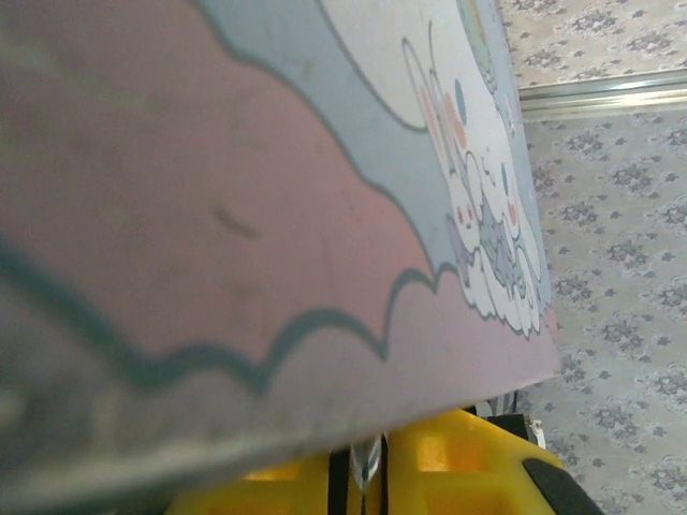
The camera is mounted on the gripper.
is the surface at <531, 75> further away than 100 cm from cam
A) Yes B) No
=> B) No
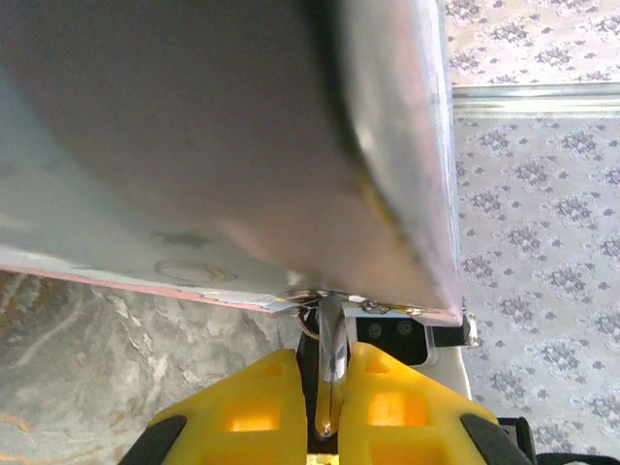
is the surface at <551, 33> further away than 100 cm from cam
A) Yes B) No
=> B) No
